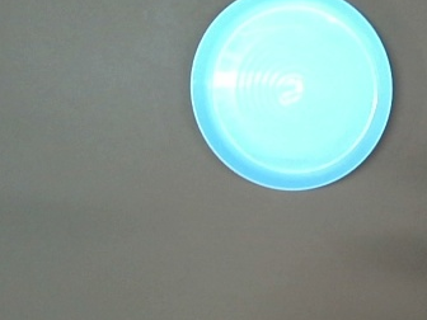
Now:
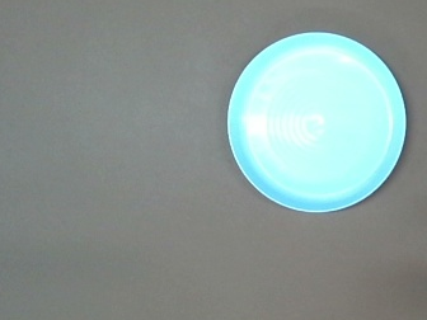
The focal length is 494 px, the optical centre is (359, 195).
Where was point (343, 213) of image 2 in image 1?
[320, 192]
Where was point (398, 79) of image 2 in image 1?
[385, 43]
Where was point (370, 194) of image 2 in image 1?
[349, 172]
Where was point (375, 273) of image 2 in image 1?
[351, 258]
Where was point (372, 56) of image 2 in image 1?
[357, 15]
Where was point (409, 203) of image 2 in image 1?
[392, 184]
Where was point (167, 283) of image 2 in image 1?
[122, 261]
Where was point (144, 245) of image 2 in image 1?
[96, 218]
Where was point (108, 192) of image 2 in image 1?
[55, 158]
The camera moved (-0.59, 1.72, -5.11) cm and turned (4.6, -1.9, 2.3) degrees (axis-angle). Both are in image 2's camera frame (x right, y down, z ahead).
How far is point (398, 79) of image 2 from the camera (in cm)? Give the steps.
Same point in image 1: (385, 43)
Lens distortion: small
Corrected for the turn = (385, 43) rotated by (-4.6, 1.9, -2.3) degrees = (396, 84)
Shift in y = 84 - 79 = 5 px, too small to triangulate
Estimated depth: about 52.2 cm
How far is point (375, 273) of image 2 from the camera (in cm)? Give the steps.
Same point in image 1: (351, 258)
Lens distortion: small
Corrected for the turn = (351, 258) rotated by (-4.6, 1.9, -2.3) degrees = (371, 299)
Shift in y = 299 - 273 = 26 px
Pixels from centre = 299 - 195 = 104 px
Depth = (focal length * move down - pixels from centre * move ahead) / shift = (494 * 1.72 - 104 * (-5.11)) / 26 = (849.68 - (-531.44)) / 26 = 1381.12 / 26 = 53.1 cm
